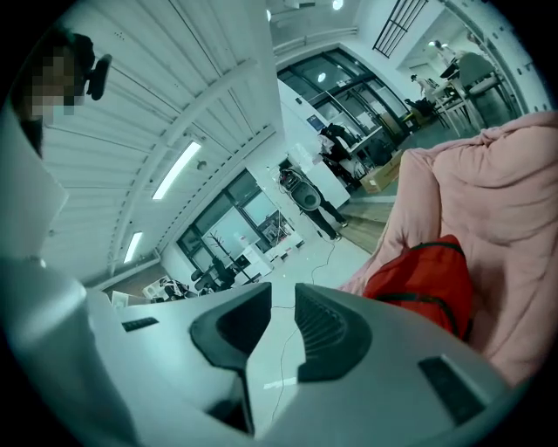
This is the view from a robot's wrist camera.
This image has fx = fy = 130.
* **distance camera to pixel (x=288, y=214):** 2.812 m
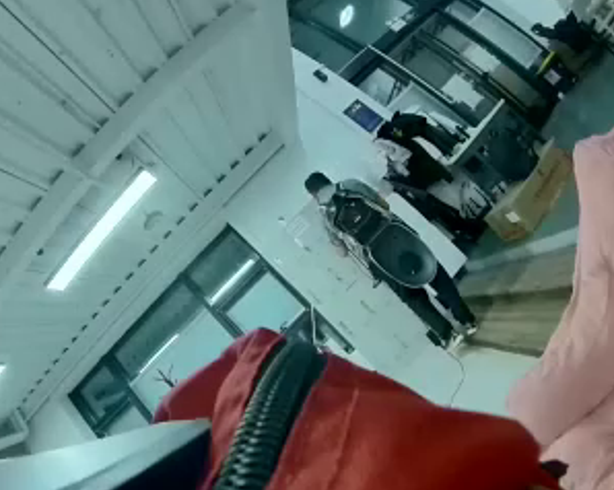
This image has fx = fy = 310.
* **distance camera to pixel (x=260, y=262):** 3.813 m
